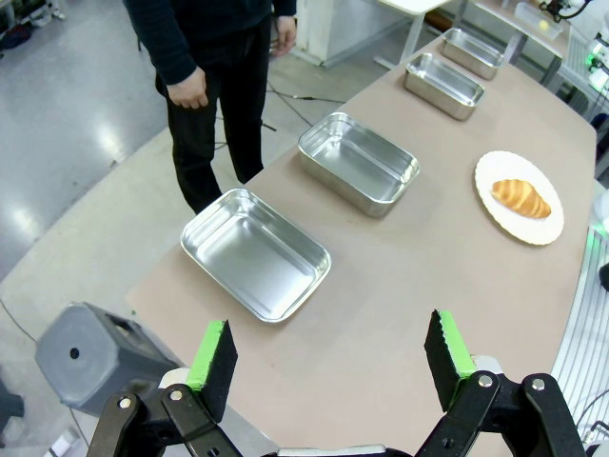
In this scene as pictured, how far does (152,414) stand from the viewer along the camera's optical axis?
0.089m

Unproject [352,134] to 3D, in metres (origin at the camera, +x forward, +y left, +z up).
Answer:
(0.604, -0.086, 0.179)

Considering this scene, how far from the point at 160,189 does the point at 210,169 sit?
54.7 cm

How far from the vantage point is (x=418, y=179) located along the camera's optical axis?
0.603 metres

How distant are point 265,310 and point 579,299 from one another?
0.769 meters

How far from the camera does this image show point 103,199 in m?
1.588

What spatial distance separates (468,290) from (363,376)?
21.9 cm

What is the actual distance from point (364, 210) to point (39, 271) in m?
1.656

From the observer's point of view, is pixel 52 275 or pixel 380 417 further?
pixel 52 275

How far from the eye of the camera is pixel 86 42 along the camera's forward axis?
231.5cm

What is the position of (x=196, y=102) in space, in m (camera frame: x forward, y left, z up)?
(0.796, 0.272, 0.329)

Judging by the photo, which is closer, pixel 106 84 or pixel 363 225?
pixel 363 225

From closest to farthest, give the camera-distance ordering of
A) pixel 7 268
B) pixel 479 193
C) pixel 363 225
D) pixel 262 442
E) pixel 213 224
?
pixel 213 224
pixel 363 225
pixel 479 193
pixel 262 442
pixel 7 268

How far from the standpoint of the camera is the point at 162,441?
92 mm

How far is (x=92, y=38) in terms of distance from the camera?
92.18 inches

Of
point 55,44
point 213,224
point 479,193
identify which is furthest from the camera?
point 55,44

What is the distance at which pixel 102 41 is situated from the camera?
7.583 ft

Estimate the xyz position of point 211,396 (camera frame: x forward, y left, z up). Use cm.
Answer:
(10.4, 3.1, -5.4)

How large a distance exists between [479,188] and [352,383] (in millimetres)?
419

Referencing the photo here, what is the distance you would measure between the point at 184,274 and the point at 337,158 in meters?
0.333

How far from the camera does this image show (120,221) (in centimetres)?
153.9

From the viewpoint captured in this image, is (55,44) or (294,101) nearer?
(294,101)

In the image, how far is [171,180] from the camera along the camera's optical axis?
1674 mm
